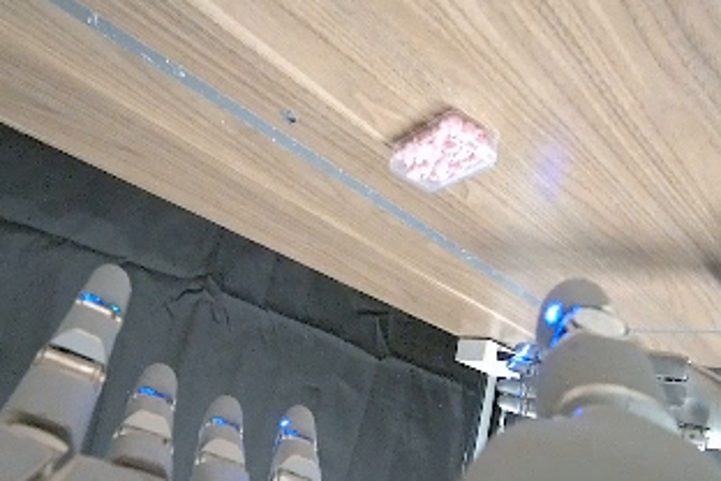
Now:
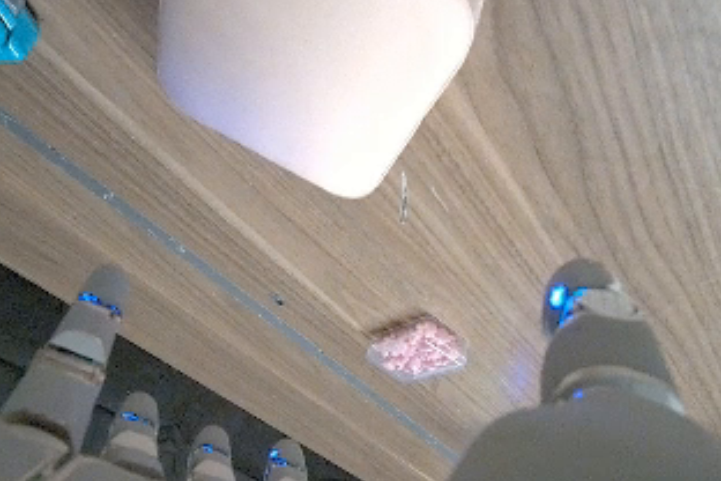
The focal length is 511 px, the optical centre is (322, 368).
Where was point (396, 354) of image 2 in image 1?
[420, 161]
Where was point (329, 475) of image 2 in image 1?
[363, 306]
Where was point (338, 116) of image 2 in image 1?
out of view
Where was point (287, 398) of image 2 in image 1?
[313, 231]
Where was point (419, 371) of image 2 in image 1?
[446, 176]
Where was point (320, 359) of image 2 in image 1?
[341, 181]
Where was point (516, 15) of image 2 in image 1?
out of view
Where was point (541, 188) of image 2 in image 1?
out of view
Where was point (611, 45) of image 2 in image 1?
out of view
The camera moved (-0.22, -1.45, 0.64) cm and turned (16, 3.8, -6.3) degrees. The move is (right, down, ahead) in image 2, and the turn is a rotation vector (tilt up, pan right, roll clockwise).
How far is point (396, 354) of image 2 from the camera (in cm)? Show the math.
In image 1: (420, 161)
Lens distortion: small, but non-square pixels can throw off triangulation
Depth by eye ~ 41.0 cm
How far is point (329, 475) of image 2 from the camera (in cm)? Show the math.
In image 1: (363, 306)
Lens distortion: small, but non-square pixels can throw off triangulation
Depth by eye ~ 102.7 cm
